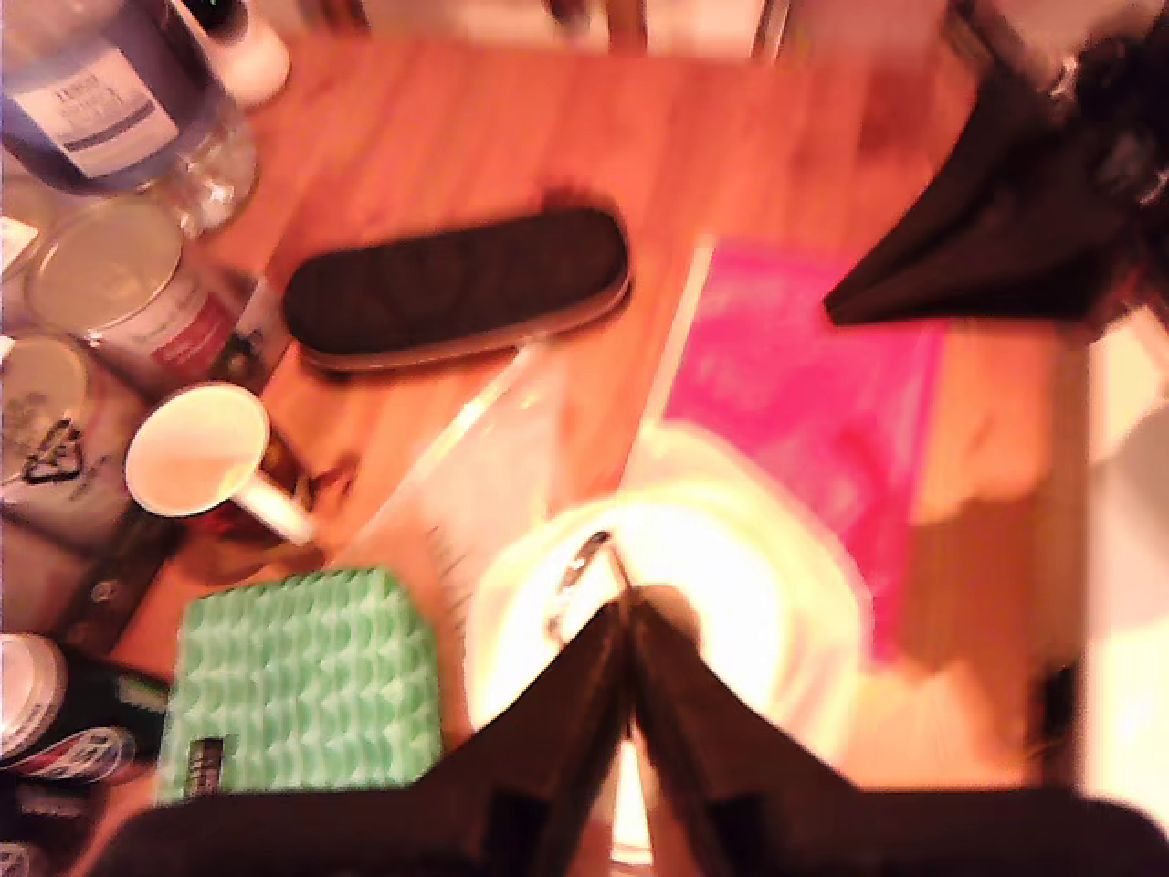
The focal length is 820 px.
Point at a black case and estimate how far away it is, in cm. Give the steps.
Location: (501, 284)
Opposite edges: (289, 326), (629, 257)
Size in the image = √((629 - 289)² + (326 - 257)²) = 347 px
True size ≈ 22.9 cm
Depth = focal length × true size / size in the image = 820 × 22.9 / 347 = 54.1 cm
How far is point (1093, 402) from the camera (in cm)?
48.1
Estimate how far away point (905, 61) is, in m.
0.636
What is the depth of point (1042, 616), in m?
0.442
